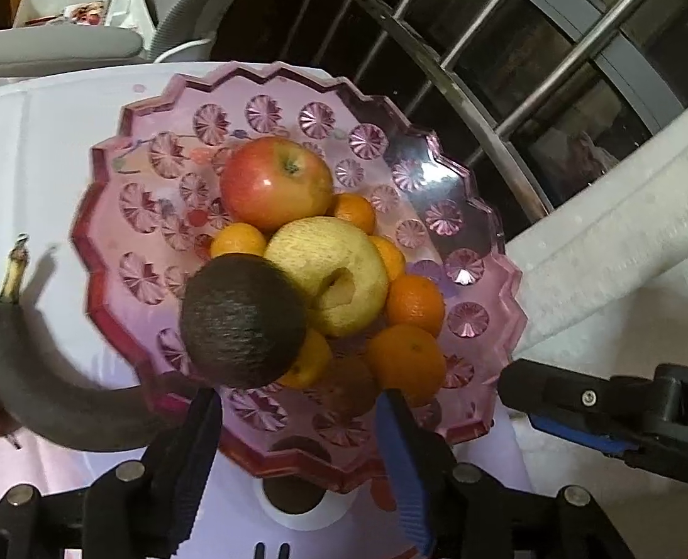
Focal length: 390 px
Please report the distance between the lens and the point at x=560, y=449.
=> Approximately 0.256 m.
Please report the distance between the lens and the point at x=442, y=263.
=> Approximately 0.289 m.
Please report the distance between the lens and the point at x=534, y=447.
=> Approximately 0.278 m.
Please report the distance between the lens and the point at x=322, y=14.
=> Approximately 0.570 m.
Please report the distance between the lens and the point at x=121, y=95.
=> Approximately 0.266 m.
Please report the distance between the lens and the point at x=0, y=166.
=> Approximately 0.190 m.
